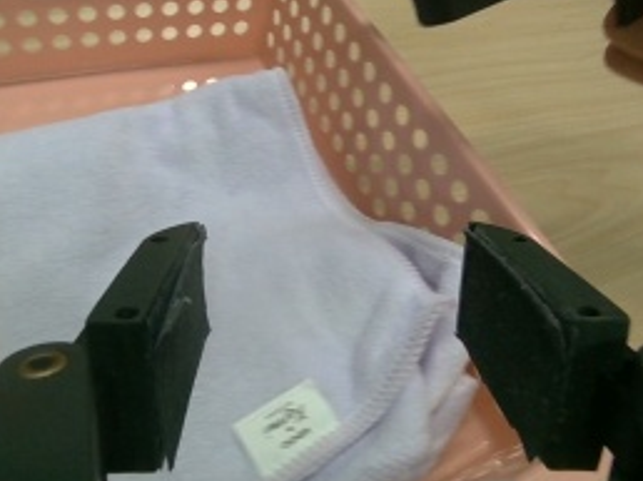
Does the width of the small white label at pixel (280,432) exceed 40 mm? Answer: No
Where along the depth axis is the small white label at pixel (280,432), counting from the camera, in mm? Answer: 197 mm
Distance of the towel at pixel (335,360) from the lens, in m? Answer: 0.213 m
